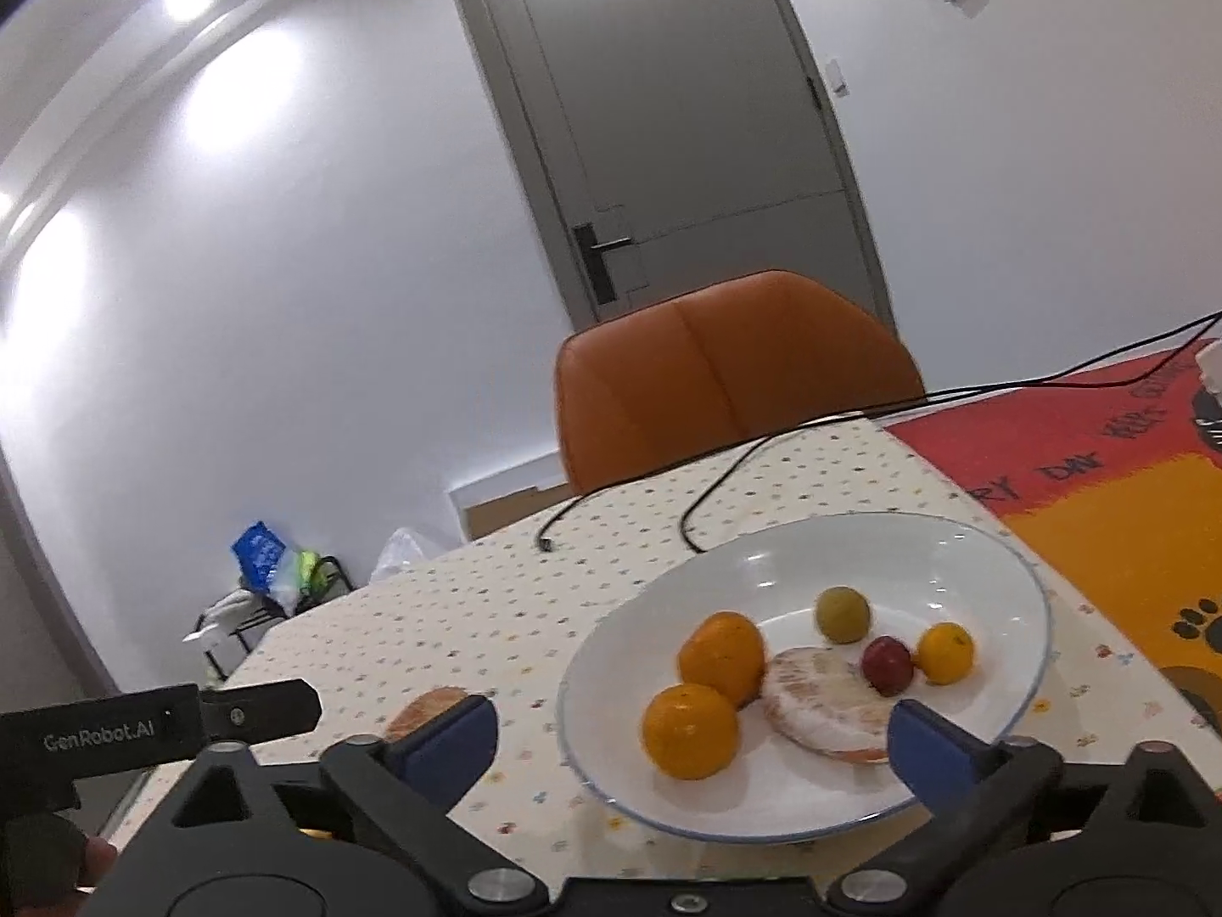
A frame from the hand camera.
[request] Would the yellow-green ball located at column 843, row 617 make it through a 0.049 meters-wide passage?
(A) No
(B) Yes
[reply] (B) Yes
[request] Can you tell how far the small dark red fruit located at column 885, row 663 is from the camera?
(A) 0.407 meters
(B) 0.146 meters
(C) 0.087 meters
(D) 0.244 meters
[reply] (D) 0.244 meters
